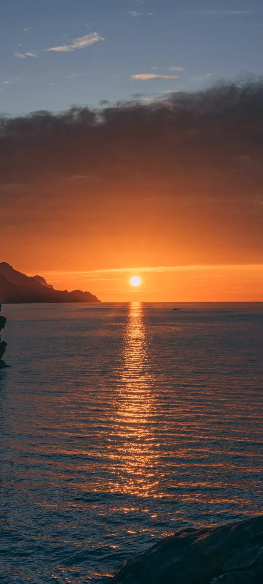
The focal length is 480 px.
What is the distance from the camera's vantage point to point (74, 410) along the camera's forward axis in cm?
4273

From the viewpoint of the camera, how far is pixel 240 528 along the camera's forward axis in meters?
14.8

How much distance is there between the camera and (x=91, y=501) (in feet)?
74.1

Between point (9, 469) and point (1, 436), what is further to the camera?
point (1, 436)

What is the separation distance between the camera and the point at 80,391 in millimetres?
52587

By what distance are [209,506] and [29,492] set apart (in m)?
8.73

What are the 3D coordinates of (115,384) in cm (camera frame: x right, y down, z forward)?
(-198, 1123, 5823)

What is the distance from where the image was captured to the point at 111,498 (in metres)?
23.0

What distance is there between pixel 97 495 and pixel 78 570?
6.46 m

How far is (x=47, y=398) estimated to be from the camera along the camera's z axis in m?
48.7

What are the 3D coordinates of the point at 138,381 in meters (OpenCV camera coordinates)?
(0.89, 11.33, 60.31)

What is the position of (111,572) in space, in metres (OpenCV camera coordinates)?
(-0.69, 9.67, 16.73)

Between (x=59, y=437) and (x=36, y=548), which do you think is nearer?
(x=36, y=548)

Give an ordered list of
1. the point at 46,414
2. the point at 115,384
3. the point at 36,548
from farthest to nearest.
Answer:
the point at 115,384
the point at 46,414
the point at 36,548

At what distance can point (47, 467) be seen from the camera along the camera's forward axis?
1082 inches

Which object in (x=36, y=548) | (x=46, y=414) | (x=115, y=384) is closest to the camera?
(x=36, y=548)

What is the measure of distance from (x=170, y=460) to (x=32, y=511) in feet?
32.2

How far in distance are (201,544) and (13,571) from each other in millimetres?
6678

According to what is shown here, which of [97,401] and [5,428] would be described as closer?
[5,428]

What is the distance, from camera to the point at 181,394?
165ft

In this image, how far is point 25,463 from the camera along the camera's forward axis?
28.3 m

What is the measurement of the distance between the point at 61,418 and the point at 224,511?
2116 cm

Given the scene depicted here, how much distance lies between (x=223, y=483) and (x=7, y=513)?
10.6 m
